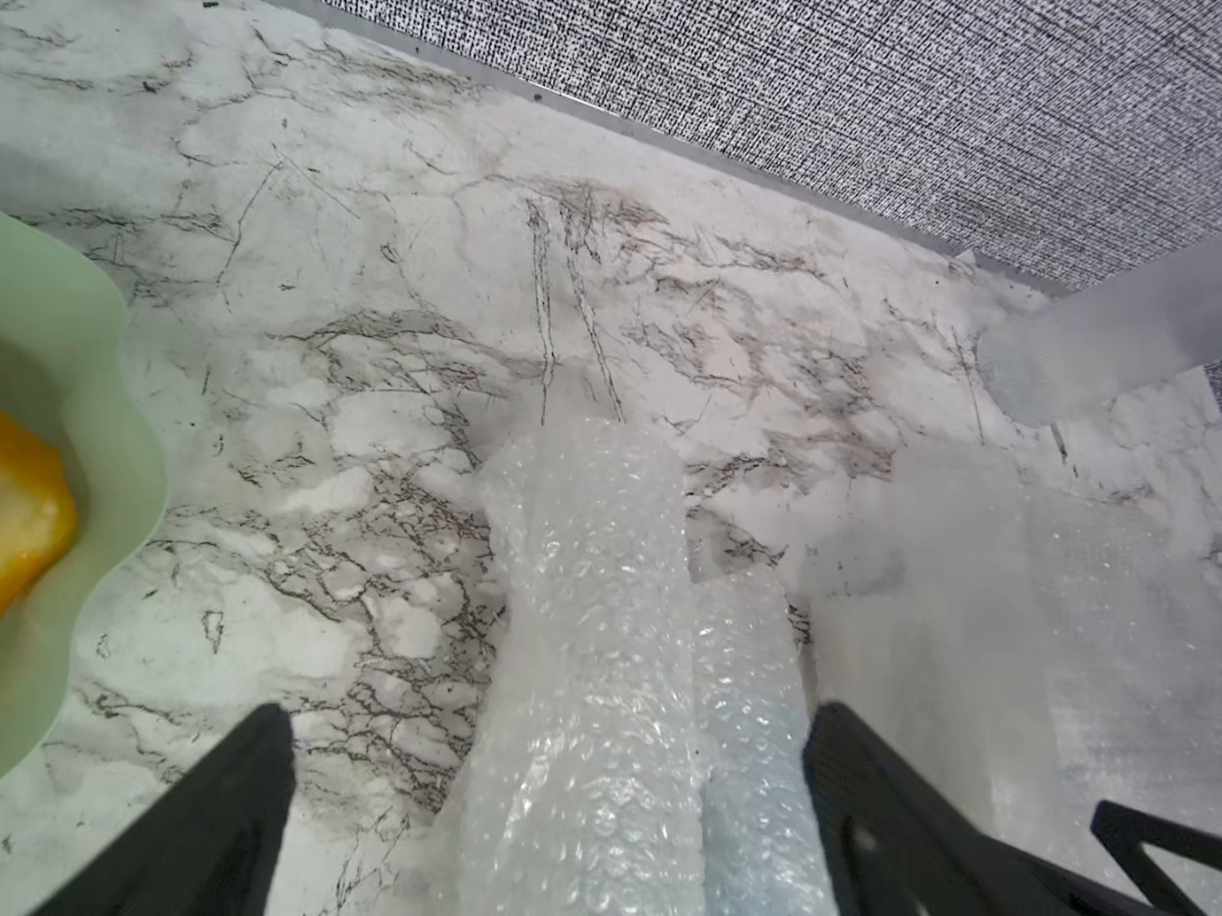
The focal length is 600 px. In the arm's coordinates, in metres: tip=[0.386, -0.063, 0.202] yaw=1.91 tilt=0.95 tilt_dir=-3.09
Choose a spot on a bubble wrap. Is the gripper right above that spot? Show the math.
Bubble wrap: at (766, 873)
Where the gripper would land: (380, 699)
Offset right in the picture ≈ 0.148 m
Offset up in the picture ≈ -0.060 m
Picture right, in the arm's axes = (cos(yaw), sin(yaw)) = (cos(1.91), sin(1.91)) = (-0.333, 0.943)
Picture up, in the arm's axes = (-sin(yaw), cos(yaw)) = (-0.943, -0.333)
Move = offset right * picture right + offset up * picture up = 0.148 * (-0.333, 0.943) + (-0.060) * (-0.943, -0.333) = (0.007, 0.160) m
Target = tip + move = (0.386, -0.063) + (0.007, 0.160) = (0.393, 0.097) m
Length of the move = sqrt(0.007^2 + 0.160^2) = 0.160 m
Lined up (within 0.02 m)? 0.160 >= 0.02, so no
